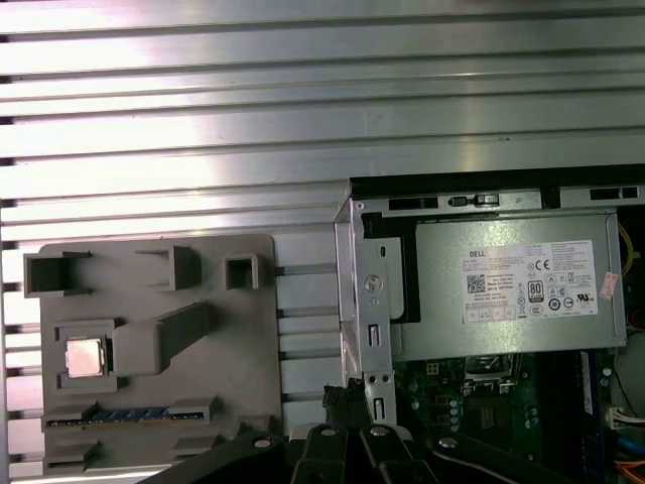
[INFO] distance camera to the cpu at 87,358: 14 in
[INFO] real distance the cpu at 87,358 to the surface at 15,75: 11 in
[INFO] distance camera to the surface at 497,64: 16 in
